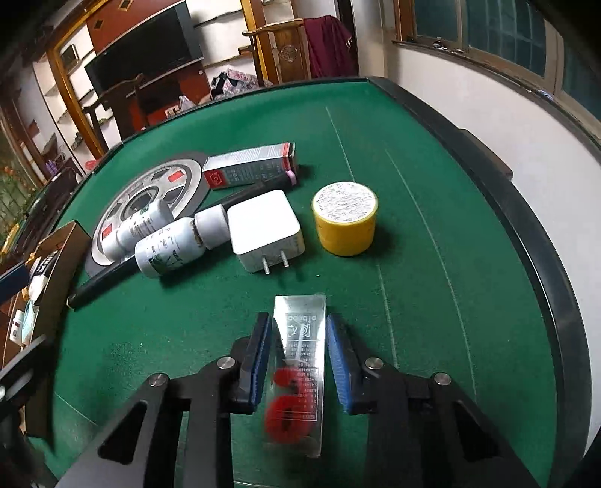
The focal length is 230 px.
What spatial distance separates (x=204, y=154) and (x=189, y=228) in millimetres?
189

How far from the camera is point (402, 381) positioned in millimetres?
65

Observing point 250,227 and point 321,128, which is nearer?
point 250,227

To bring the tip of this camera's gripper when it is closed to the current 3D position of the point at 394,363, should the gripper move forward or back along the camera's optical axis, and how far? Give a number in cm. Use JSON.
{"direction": "back", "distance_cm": 2.5}

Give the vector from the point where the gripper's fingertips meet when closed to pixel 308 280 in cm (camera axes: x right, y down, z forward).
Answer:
(0.6, -2.4, 1.3)

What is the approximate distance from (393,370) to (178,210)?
0.225m

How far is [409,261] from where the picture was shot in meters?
0.138

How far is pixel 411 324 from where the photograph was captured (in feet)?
0.376

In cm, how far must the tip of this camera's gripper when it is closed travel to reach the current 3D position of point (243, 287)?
4.4

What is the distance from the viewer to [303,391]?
95 millimetres

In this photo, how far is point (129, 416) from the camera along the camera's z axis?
0.151 ft

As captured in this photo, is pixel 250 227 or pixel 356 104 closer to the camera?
pixel 250 227

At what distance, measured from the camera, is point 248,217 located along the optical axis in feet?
0.485

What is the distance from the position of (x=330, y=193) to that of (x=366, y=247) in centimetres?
4.1

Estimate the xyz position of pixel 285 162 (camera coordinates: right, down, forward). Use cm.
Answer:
(-1.0, -8.3, 18.5)

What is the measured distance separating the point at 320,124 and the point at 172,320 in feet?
0.933

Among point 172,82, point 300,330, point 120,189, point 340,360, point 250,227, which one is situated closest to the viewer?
point 340,360

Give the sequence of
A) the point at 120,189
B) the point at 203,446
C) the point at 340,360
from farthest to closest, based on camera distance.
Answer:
the point at 120,189 → the point at 340,360 → the point at 203,446

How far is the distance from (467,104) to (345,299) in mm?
1297

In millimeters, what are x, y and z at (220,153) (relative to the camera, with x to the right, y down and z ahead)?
(-100, -138, 267)

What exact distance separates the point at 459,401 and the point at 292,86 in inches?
23.32

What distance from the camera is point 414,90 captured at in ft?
3.781

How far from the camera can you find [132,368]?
4.77 inches

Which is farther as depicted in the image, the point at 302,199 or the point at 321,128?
the point at 321,128

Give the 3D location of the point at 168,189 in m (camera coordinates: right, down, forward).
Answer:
(-0.156, -0.085, 0.239)

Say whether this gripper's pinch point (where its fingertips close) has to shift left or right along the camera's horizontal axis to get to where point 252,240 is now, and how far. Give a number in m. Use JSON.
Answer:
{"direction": "left", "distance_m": 0.028}

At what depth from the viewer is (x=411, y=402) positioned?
0.061 m
